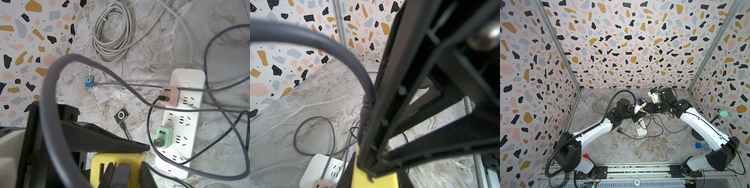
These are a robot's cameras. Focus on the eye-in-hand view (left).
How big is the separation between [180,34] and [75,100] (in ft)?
1.446

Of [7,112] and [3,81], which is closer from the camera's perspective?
[3,81]

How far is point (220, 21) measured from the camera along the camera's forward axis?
0.316m

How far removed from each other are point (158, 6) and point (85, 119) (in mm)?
442

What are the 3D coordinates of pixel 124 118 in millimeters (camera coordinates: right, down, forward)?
(0, 70, 397)

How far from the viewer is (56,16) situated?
24.14 inches

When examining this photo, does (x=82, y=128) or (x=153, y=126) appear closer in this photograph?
(x=82, y=128)

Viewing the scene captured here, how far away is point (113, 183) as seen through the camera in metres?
0.071

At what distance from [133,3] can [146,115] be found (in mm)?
373

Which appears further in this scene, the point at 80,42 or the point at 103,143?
the point at 80,42

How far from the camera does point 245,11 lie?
0.293 m

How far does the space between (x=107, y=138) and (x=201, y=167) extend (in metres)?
0.280

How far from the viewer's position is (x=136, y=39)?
0.426 metres

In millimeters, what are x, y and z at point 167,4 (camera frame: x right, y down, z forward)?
(132, -256, 398)

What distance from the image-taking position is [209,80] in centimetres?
30.5

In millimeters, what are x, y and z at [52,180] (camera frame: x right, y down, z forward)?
(-53, 59, 95)

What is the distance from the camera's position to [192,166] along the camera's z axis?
11.42 inches

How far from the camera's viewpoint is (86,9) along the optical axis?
616 mm

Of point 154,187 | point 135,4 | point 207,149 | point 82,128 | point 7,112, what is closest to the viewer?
point 154,187

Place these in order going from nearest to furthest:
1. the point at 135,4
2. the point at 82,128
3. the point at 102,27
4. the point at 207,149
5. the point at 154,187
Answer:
1. the point at 154,187
2. the point at 82,128
3. the point at 207,149
4. the point at 135,4
5. the point at 102,27

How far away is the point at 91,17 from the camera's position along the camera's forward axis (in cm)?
58.5

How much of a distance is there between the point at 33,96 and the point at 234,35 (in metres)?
0.792

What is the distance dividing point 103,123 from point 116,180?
380mm
